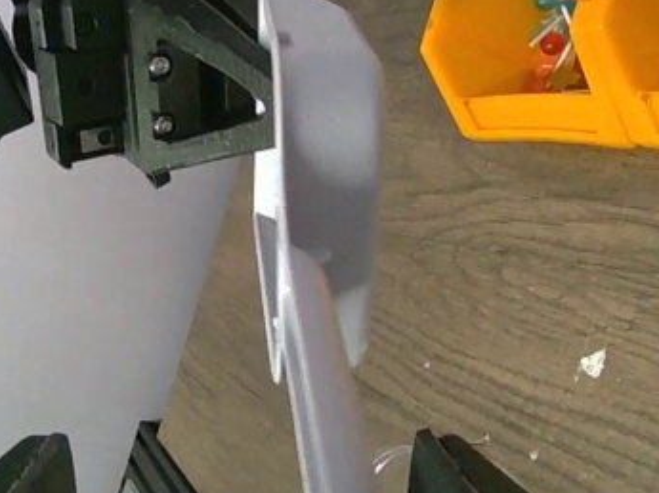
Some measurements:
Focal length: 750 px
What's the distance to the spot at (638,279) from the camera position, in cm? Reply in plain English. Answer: The spot at (638,279) appears at a camera distance of 39.0 centimeters.
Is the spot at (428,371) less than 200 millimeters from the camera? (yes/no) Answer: no
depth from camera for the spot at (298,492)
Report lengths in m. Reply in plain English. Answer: The z-distance from the camera to the spot at (298,492) is 0.584 meters.
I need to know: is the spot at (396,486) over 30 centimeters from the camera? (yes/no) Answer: yes
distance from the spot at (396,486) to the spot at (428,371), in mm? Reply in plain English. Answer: The real-world distance between the spot at (396,486) and the spot at (428,371) is approximately 76 millimeters.
